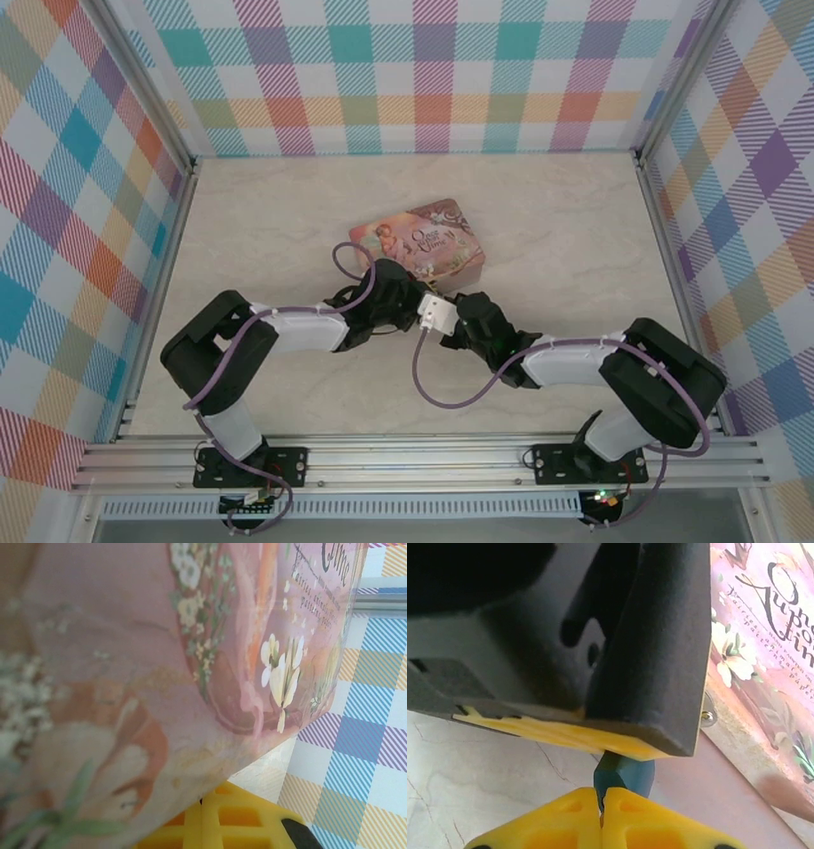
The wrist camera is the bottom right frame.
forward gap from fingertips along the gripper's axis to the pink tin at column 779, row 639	7.6 cm
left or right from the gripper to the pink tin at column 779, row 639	right
